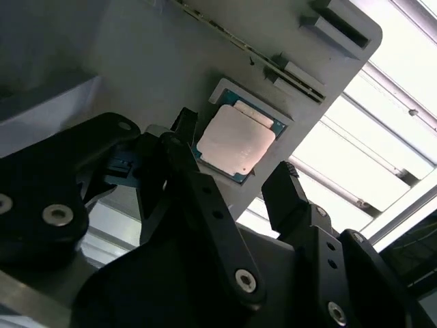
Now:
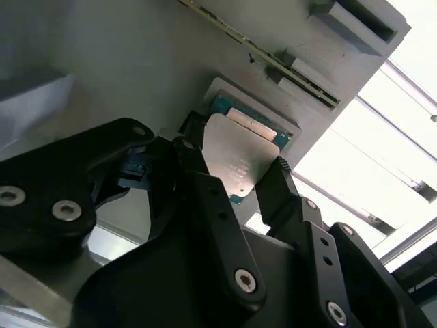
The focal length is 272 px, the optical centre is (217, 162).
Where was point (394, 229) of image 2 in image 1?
[380, 212]
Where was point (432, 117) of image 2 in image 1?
[410, 111]
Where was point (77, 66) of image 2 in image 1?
[104, 69]
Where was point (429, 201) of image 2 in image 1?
[411, 186]
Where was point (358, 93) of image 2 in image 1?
[344, 90]
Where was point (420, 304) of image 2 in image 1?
[418, 297]
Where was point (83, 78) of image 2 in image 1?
[109, 79]
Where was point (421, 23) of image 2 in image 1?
[395, 31]
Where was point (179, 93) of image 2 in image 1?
[190, 91]
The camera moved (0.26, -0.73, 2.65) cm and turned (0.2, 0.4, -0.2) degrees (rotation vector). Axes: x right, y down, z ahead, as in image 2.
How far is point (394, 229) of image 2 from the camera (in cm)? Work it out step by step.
In image 1: (380, 212)
Lens distortion: small
Without the rotation = (380, 212) rotated by (-0.2, -0.4, 0.2) degrees = (377, 213)
Shift in x = 377 - 394 = -17 px
Pixels from centre = 377 - 217 = 160 px
Depth = (focal length · move right - pixels from centre · move ahead) / shift = (272 · 0.26 - 160 · 2.65) / (-17) = (70.72 - 424) / (-17) = -353.28 / (-17) = 20.8 cm
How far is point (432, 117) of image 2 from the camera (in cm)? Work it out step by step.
In image 1: (410, 111)
Lens distortion: small
Without the rotation = (410, 111) rotated by (-0.2, -0.4, 0.2) degrees = (407, 113)
Shift in x = 407 - 432 = -25 px
Pixels from centre = 407 - 217 = 190 px
Depth = (focal length · move right - pixels from centre · move ahead) / shift = (272 · 0.26 - 190 · 2.65) / (-25) = (70.72 - 503.5) / (-25) = -432.78 / (-25) = 17.3 cm
